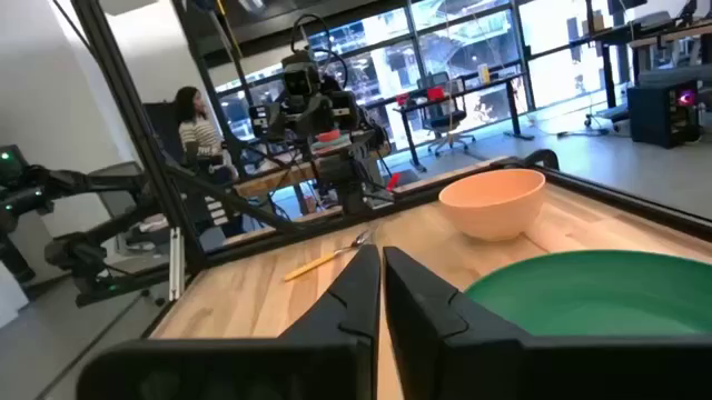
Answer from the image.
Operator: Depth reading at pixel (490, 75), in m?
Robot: 4.17
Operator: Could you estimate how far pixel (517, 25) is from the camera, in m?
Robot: 4.06
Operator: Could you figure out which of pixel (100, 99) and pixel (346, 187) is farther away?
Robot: pixel (100, 99)
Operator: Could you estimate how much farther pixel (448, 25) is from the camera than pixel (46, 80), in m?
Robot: 0.91
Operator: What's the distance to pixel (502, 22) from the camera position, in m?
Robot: 4.11
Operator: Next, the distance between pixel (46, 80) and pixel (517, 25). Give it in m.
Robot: 4.76
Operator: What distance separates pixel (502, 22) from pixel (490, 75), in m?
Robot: 0.60
